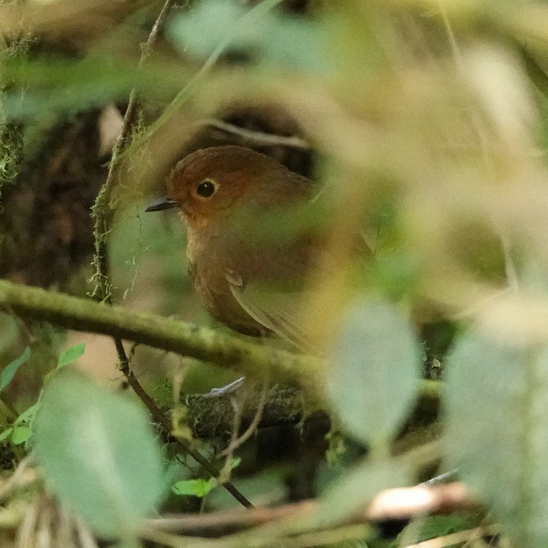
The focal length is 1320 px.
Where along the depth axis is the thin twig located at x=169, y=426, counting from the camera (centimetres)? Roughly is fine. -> Roughly 56 cm.
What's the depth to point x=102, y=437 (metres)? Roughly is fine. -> Roughly 0.32 m from the viewpoint.
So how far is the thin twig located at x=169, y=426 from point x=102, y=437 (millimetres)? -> I'd say 241 mm.
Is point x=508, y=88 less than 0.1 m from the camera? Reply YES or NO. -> NO
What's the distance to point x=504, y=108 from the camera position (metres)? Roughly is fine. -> The camera is 0.33 m from point x=504, y=108.
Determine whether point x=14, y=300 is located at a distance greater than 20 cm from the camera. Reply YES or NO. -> YES
